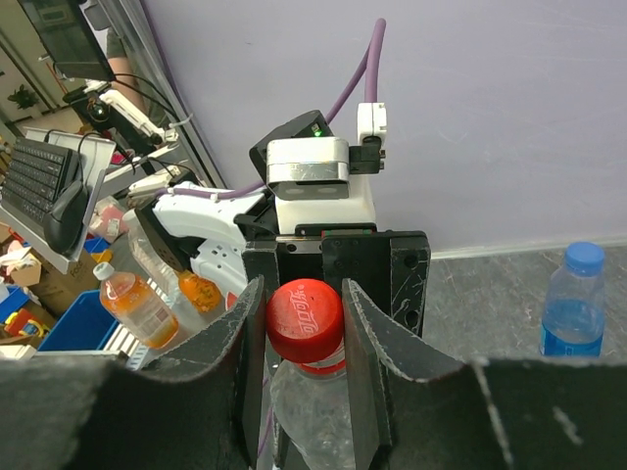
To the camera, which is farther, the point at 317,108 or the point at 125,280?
the point at 125,280

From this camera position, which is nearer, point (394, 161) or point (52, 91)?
point (394, 161)

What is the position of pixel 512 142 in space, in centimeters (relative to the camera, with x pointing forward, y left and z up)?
(62.1, -32.8, 15.2)

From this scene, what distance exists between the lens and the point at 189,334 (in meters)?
0.772

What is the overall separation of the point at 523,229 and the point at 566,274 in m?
0.363

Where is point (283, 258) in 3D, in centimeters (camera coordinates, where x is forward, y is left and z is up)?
(23.9, 1.8, -1.4)

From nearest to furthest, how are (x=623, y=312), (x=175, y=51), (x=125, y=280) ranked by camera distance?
1. (x=623, y=312)
2. (x=175, y=51)
3. (x=125, y=280)

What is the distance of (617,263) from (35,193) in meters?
0.947

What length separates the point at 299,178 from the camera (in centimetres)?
18.9

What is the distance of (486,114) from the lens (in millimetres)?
599

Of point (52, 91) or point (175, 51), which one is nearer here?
point (175, 51)

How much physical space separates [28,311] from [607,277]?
245.2 centimetres

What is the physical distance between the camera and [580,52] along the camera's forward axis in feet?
1.700

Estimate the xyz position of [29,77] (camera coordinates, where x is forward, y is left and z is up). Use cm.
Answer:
(442.5, 329.0, 184.4)

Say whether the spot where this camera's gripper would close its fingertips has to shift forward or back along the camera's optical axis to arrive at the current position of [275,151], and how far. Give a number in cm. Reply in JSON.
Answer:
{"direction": "forward", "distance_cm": 4.3}

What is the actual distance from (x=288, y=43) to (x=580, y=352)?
0.571 m

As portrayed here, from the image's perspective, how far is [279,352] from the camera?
0.440 ft

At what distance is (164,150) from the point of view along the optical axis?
2.370ft

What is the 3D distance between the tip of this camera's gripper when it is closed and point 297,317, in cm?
1.8

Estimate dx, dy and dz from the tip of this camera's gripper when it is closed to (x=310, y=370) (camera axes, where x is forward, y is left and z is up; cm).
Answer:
(1.5, -0.1, -3.7)

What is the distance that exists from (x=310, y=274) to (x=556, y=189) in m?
0.602

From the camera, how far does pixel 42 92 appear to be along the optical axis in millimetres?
4531

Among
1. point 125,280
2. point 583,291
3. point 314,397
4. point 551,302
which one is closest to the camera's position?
point 314,397

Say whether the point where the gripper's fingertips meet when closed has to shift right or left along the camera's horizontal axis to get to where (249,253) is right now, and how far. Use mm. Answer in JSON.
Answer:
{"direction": "left", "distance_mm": 34}

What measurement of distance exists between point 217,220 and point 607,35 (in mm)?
558

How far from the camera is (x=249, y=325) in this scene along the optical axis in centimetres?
10.3

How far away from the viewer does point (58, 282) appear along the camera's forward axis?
2119 millimetres
